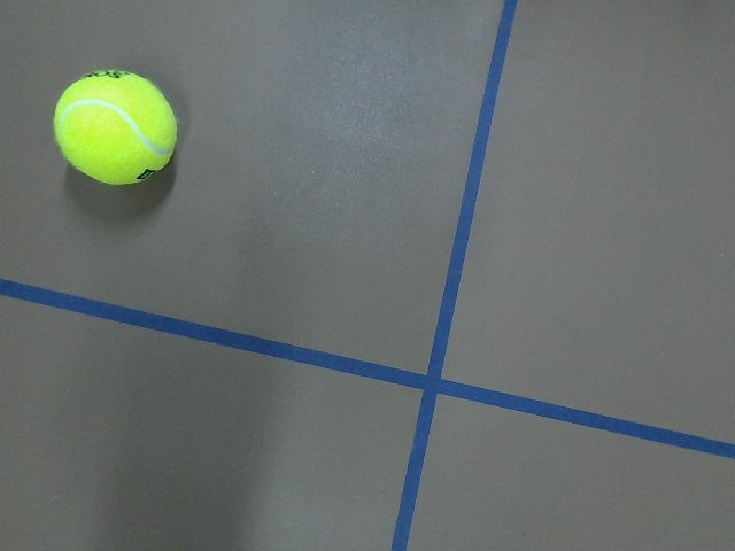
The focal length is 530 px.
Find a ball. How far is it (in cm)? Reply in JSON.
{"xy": [113, 119], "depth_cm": 29.8}
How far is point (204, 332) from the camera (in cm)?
34.9
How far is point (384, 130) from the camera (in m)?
0.384
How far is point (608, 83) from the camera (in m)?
0.413
